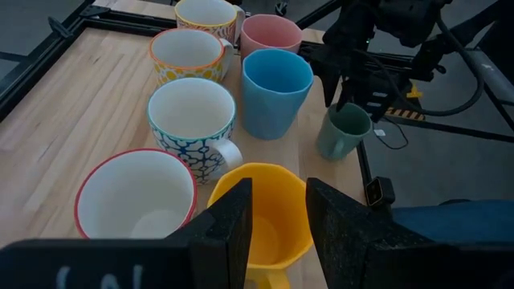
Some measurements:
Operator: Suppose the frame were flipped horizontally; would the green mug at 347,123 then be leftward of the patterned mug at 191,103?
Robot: yes
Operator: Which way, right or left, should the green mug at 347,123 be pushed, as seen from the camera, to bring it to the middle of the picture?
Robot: left
